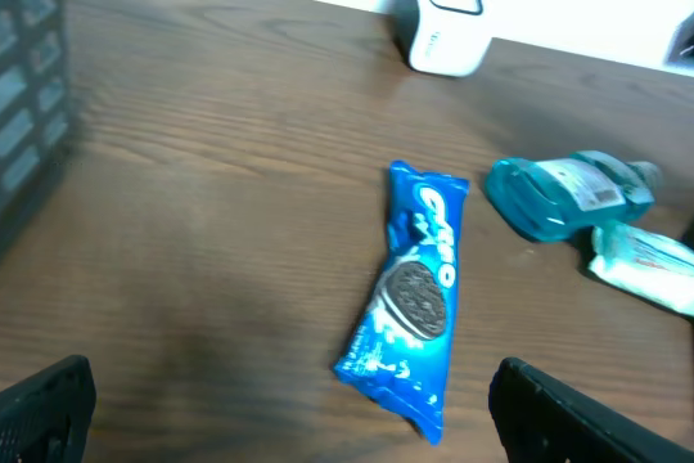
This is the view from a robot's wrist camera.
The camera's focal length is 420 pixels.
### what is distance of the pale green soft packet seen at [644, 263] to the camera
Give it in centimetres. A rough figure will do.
Approx. 30 cm.

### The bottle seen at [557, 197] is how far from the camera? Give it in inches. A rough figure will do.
Approx. 12 in.

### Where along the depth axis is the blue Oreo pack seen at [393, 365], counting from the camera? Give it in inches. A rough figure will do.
Approx. 8 in.

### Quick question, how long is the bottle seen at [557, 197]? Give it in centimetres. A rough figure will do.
Approx. 14 cm.

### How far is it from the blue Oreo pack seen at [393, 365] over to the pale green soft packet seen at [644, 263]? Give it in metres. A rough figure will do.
Approx. 0.23 m.

